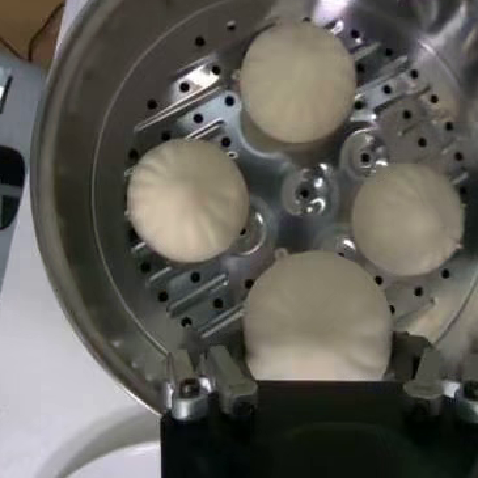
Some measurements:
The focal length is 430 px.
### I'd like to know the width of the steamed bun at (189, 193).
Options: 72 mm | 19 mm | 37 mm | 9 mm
72 mm

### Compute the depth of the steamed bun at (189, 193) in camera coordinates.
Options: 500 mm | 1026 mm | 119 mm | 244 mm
244 mm

